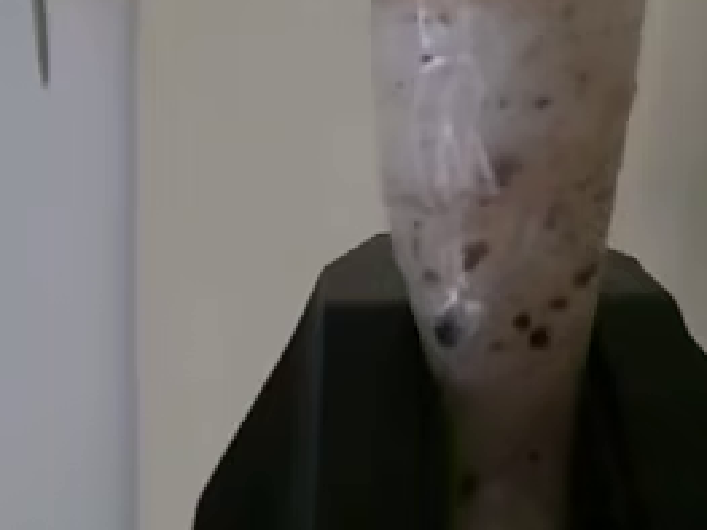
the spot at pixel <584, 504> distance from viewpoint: 2.8 inches.
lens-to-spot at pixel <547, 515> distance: 2.9 inches.
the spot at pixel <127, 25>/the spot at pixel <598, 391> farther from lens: The spot at pixel <127, 25>.
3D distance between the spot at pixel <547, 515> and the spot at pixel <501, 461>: 0.2 inches.
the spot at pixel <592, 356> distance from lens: 2.9 inches.
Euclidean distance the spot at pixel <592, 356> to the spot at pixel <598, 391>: 0.1 inches.
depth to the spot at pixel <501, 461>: 2.8 inches.
